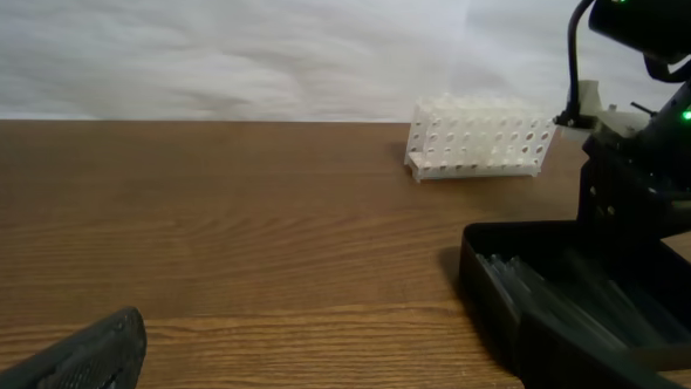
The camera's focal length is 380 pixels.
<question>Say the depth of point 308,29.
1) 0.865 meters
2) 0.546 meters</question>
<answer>2)</answer>
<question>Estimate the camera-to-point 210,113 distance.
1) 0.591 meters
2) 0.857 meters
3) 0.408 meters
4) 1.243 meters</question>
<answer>1)</answer>
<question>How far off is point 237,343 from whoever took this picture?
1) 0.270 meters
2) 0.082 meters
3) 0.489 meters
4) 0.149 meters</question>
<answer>1)</answer>
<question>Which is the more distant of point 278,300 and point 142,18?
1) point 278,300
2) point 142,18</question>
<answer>2)</answer>
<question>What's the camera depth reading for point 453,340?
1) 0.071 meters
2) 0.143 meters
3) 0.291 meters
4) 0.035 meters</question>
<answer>3)</answer>
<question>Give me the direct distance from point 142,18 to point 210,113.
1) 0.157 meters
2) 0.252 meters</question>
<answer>1)</answer>
